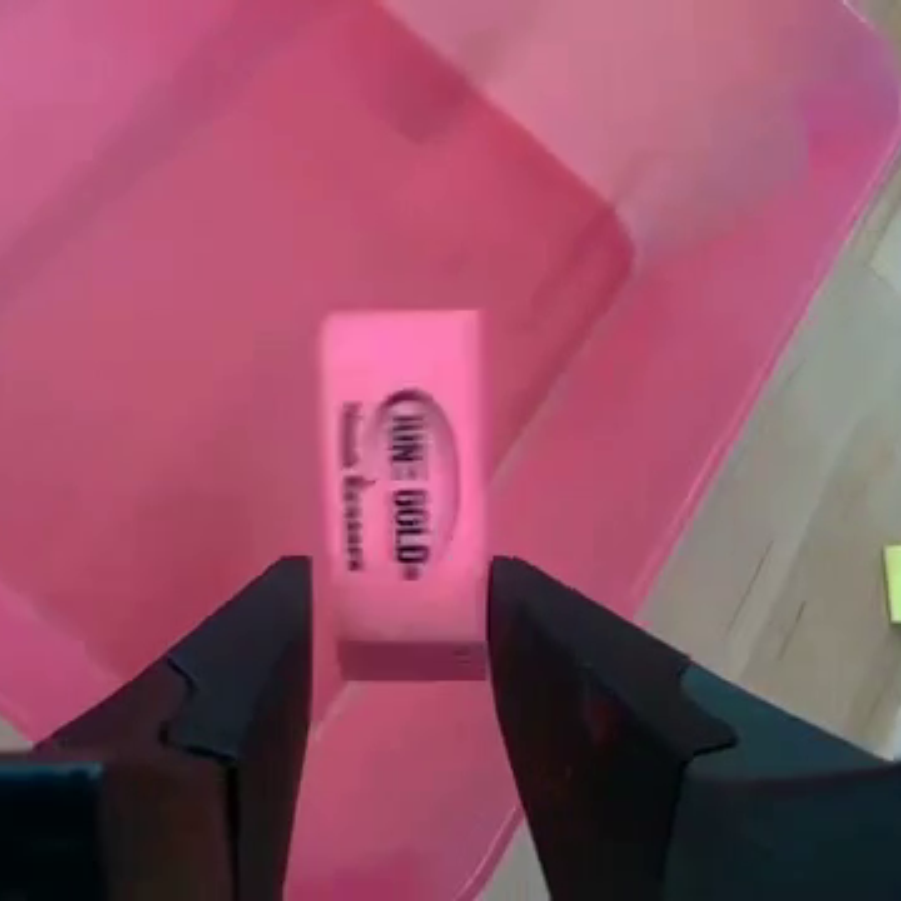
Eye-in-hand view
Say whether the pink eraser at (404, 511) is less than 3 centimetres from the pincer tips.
Yes.
